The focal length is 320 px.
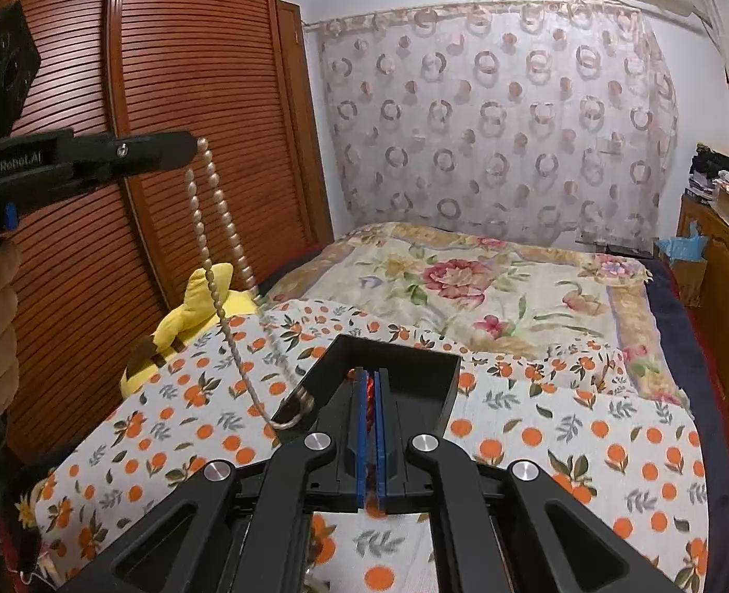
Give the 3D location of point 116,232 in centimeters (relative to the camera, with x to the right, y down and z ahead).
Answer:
(-67.6, -17.4, 66.6)

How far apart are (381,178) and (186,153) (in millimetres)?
2121

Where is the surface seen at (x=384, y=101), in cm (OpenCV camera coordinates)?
(12.3, -126.5, 180.1)

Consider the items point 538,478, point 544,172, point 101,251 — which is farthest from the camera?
point 544,172

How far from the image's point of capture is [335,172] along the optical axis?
222.5cm

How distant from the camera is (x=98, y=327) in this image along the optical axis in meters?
0.644

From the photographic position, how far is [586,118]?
1.289 meters

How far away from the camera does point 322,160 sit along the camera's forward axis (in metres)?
2.135

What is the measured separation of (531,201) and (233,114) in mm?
1683

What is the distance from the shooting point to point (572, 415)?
255mm

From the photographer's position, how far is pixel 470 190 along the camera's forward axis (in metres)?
1.871

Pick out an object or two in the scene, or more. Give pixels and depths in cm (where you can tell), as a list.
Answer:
- louvred wardrobe (206,120): 81.5 cm
- yellow plush toy (190,312): 59.8 cm
- bed (527,280): 101.0 cm
- black tray (397,364): 31.4 cm
- orange-print cloth (607,448): 21.1 cm
- pearl necklace (210,240)

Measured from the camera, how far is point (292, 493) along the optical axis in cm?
6.0

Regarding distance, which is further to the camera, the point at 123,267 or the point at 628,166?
the point at 628,166

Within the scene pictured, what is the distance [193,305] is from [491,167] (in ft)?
5.883

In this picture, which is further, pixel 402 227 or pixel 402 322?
pixel 402 227

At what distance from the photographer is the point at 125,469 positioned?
0.248 meters

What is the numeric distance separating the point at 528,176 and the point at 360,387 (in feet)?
6.505
